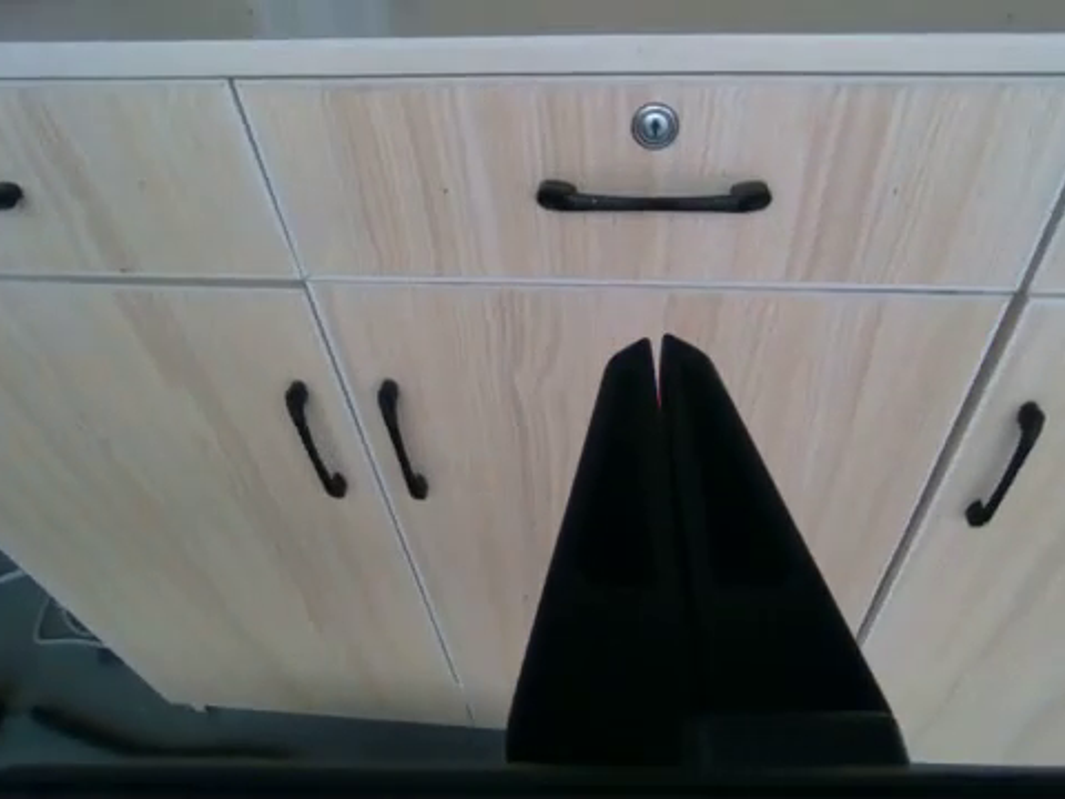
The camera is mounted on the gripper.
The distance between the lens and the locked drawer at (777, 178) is 0.317 m.
